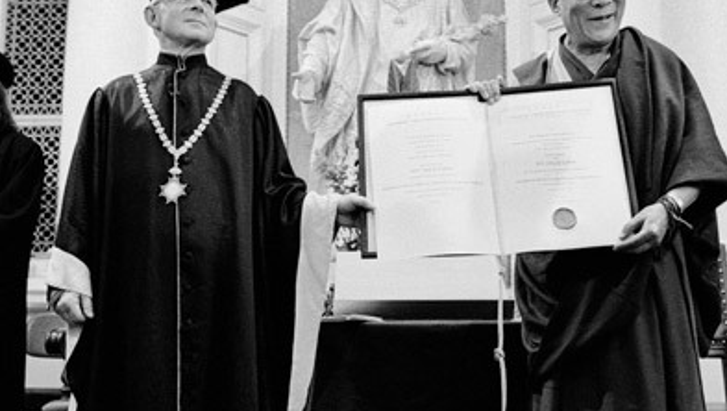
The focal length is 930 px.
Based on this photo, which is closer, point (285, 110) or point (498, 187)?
point (498, 187)

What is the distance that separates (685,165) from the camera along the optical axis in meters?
2.61

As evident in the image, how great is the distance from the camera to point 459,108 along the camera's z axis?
2618mm

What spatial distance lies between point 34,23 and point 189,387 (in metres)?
5.29

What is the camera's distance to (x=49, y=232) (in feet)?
21.8

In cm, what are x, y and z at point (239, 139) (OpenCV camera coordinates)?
(-36, -19, 267)

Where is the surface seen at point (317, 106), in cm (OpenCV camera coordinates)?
(-29, -61, 584)

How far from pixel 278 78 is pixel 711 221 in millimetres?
4717

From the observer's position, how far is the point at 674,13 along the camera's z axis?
6.15 m

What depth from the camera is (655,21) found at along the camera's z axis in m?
6.39

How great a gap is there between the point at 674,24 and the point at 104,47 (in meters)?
3.68

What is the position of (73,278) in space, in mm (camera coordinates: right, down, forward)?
(-790, 198, 2484)

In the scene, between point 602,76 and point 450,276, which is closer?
point 602,76

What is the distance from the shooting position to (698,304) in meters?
2.71

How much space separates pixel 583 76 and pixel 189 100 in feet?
3.75

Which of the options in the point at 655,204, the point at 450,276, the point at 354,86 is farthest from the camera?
the point at 354,86

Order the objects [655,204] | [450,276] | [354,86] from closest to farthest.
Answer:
1. [655,204]
2. [450,276]
3. [354,86]

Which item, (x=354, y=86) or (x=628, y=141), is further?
(x=354, y=86)

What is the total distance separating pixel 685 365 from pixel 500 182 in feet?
2.32

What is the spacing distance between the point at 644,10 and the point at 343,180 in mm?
2539

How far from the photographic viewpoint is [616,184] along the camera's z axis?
8.10 feet

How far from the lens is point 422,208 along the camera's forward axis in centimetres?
251

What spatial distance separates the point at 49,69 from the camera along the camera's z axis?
274 inches
